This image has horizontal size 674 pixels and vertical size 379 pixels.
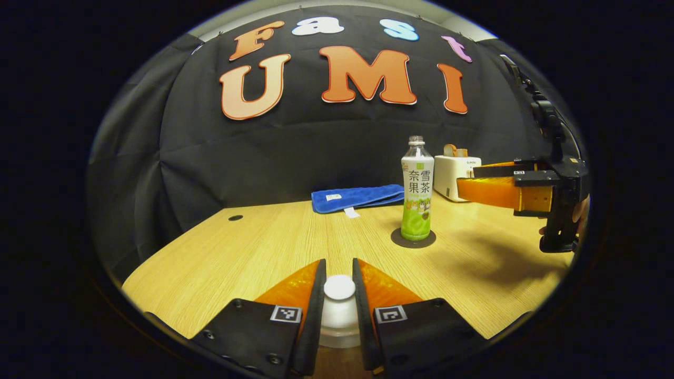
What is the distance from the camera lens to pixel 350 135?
1.905ft

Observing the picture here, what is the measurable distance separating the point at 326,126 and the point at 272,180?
0.320 m

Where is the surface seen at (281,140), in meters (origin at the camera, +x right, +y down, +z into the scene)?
(-0.208, -0.226, 0.584)

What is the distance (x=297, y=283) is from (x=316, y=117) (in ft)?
1.965

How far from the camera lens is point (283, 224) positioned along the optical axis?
48.4 centimetres

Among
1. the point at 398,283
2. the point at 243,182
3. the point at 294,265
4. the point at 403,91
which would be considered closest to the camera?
the point at 398,283

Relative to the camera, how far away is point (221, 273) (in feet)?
0.741

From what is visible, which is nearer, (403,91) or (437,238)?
(437,238)

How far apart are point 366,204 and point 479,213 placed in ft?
1.239

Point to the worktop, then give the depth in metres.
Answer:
[253,248], 0.339 metres

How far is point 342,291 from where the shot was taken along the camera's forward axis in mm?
97

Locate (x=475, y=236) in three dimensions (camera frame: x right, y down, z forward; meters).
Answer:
(0.308, 0.109, 0.269)

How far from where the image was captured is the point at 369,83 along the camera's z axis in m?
0.497

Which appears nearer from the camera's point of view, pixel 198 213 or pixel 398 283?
pixel 398 283

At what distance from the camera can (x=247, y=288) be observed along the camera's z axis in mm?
202

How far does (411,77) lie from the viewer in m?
0.475

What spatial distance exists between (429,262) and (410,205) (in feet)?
0.419

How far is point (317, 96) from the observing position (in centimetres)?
52.4

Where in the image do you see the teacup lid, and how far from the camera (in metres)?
[339, 287], 0.102 metres
